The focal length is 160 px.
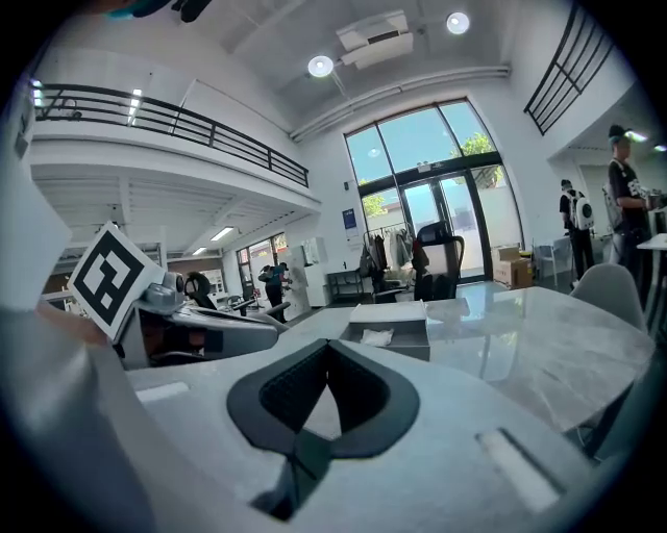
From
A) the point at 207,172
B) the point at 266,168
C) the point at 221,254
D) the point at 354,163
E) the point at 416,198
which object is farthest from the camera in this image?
the point at 221,254

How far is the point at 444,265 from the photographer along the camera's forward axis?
1018mm

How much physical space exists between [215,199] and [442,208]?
4.595 metres

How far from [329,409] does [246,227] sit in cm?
514.5

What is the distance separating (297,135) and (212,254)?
201.63 inches

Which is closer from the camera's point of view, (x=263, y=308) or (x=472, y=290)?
(x=472, y=290)

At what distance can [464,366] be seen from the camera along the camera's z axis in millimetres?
240

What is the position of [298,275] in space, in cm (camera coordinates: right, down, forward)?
(-82.7, 29.6, 382.7)

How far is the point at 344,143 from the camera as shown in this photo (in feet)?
11.403

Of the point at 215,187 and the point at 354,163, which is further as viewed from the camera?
the point at 354,163

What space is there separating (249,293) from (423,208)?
18.941 feet

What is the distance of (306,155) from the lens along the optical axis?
12.941 ft

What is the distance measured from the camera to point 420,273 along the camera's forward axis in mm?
1256

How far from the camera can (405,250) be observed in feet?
9.278

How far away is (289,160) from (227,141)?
1565 mm

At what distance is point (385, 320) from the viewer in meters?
0.440

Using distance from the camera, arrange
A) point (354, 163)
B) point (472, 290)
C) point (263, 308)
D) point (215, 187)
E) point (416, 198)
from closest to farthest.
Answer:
point (215, 187) → point (472, 290) → point (416, 198) → point (354, 163) → point (263, 308)

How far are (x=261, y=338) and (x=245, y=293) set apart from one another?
5.955 metres

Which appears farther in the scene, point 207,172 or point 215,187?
point 215,187

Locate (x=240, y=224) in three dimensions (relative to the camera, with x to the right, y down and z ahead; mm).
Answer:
(-2607, -1111, 4040)

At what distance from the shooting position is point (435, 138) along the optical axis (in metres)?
2.656

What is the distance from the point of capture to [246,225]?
424.8cm

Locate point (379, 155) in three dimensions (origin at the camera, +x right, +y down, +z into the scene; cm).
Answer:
(116.2, -262.4, 330.6)
